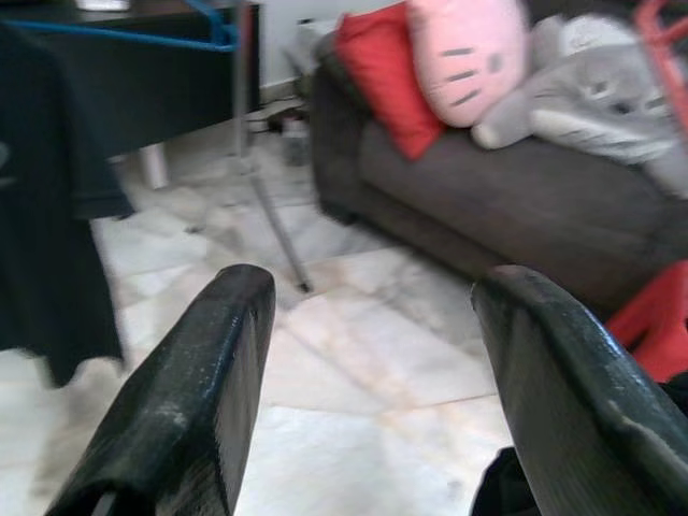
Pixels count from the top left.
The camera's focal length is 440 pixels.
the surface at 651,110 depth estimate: 95.5 centimeters.
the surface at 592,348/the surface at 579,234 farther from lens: The surface at 579,234.
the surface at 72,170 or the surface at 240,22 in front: The surface at 72,170.
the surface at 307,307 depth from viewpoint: 111.3 centimeters.
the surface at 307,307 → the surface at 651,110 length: 90.9 centimeters.
